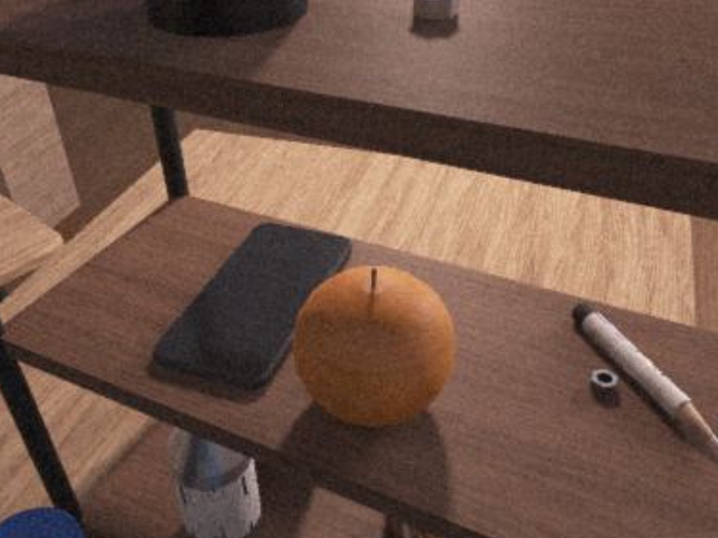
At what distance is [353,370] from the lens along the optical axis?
0.327m

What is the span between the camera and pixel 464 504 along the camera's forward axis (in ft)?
1.089

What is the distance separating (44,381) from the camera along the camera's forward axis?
69.4 cm

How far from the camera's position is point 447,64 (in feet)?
0.825

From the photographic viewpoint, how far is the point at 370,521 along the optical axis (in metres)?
0.545

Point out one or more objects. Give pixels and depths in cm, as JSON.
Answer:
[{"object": "nut", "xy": [437, 2], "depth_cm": 28.7}, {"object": "phone", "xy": [251, 307], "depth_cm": 44.1}]

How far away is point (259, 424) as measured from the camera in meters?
0.373

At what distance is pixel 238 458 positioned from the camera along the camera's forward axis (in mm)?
475
